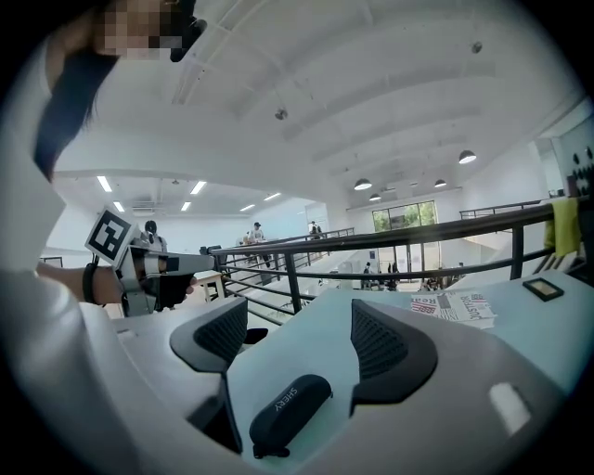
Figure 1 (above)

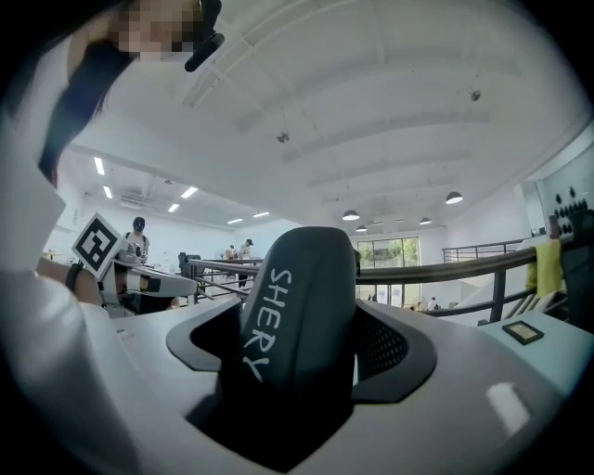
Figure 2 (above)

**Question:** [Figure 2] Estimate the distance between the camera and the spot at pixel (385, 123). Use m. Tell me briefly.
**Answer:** 2.19 m from the camera.

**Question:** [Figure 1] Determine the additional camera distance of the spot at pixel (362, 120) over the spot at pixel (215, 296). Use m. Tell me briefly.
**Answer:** Around 0.47 m, I think.

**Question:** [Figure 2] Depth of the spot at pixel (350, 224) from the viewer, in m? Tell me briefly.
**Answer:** It's roughly 6.29 m from the lens.

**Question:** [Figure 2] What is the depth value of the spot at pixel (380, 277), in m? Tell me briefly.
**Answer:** About 0.58 m from the camera.

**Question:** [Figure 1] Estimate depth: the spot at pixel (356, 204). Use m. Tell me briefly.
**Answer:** Approximately 6.09 m.

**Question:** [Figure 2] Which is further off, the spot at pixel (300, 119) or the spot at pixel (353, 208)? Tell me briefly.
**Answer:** Probably the spot at pixel (353, 208).

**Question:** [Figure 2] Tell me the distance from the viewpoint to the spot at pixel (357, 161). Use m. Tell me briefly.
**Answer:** 3.39 m, roughly.

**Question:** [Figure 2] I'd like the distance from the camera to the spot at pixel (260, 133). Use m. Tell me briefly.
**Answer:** It's about 2.45 m away.

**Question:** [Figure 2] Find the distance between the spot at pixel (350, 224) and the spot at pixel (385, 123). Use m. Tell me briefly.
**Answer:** I get 4.56 m.

